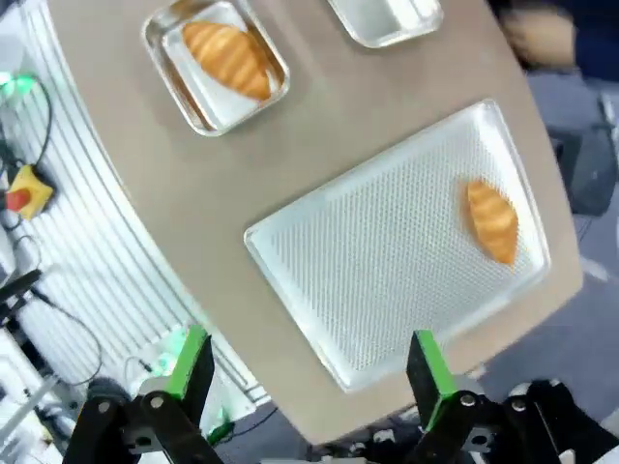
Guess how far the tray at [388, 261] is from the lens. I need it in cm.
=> It's 48.4 cm away.
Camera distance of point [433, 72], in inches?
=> It's 16.7 in away.
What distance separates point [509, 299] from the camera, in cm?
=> I'd estimate 50.3 cm.
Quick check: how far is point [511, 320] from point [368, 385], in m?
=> I get 0.271 m.
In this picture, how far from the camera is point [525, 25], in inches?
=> The depth is 16.1 in.
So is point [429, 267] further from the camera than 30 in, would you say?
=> no
